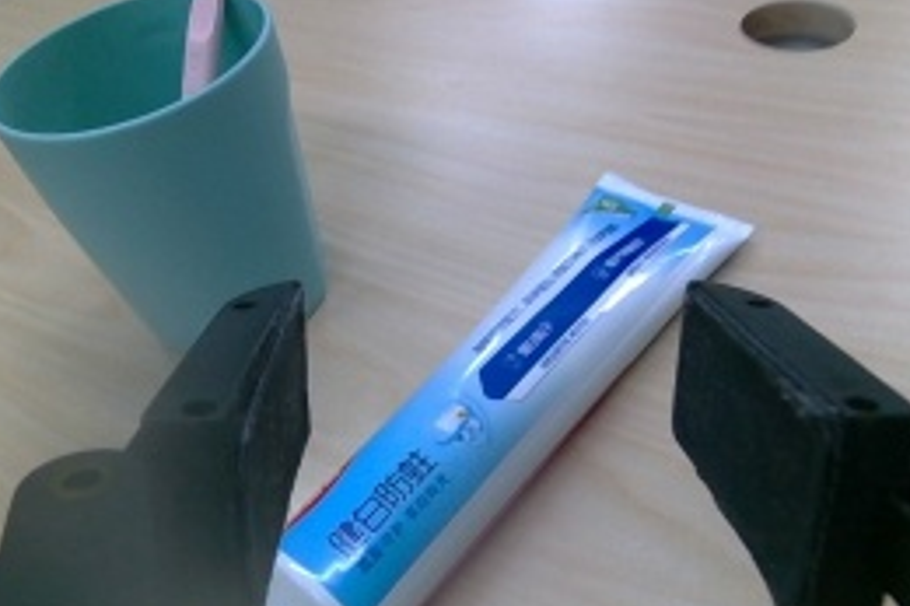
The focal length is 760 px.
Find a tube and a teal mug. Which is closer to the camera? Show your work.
Tube: pixel (379, 537), depth: about 17.4 cm
Teal mug: pixel (166, 176), depth: about 20.4 cm
Comparison: 17.4 < 20.4
Answer: tube
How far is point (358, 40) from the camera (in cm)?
41.8
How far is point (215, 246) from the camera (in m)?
0.228
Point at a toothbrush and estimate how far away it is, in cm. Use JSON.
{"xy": [208, 5], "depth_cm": 23.8}
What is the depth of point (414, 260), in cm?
28.7
